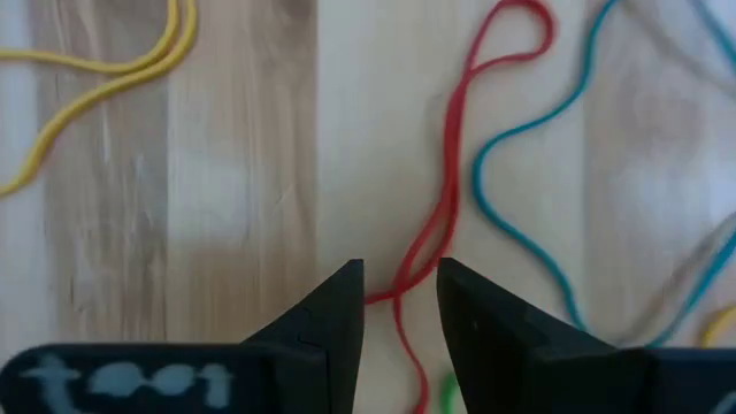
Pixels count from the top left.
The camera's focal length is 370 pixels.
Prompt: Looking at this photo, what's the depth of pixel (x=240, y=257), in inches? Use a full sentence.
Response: Pixel (x=240, y=257) has a depth from the camera of 4.4 inches.

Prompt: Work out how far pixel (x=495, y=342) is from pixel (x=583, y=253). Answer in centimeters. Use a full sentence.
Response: The straight-line distance between pixel (x=495, y=342) and pixel (x=583, y=253) is 7.3 centimeters.

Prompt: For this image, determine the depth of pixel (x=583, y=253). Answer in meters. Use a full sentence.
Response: The distance between the lens and pixel (x=583, y=253) is 0.124 meters.

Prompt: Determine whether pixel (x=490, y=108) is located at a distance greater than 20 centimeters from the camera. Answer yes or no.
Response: No.

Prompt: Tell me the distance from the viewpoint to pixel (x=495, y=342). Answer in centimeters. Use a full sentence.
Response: The distance from the camera to pixel (x=495, y=342) is 7.0 centimeters.

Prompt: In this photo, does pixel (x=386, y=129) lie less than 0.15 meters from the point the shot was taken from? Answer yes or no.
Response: Yes.

